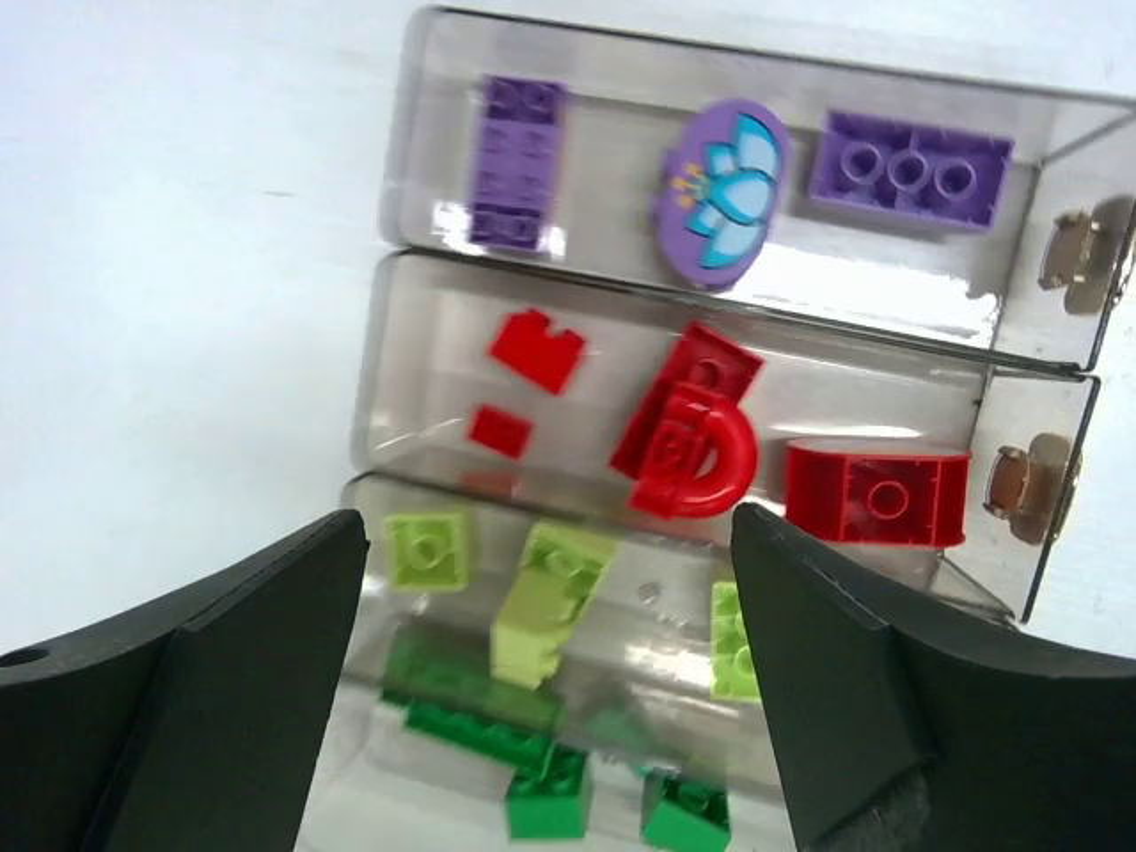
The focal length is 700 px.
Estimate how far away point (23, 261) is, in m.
0.322
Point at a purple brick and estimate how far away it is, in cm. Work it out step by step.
Position in the image: (913, 173)
Edge pixels: (818, 156), (1001, 187)
Size in the image = √((1001 − 818)² + (187 − 156)²) = 186 px
True size ≈ 6.3 cm
Distance from the camera = focal length × true size ÷ size in the image = 700 × 6.3 ÷ 186 = 23.7 cm
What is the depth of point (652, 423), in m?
0.263
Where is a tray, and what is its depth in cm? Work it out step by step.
Position in the image: (906, 279)
Edge pixels: (747, 307), (781, 57)
Size in the image = √((781 − 747)² + (307 − 57)²) = 252 px
True size ≈ 9.3 cm
Distance from the camera = focal length × true size ÷ size in the image = 700 × 9.3 ÷ 252 = 25.8 cm
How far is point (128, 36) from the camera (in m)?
0.301
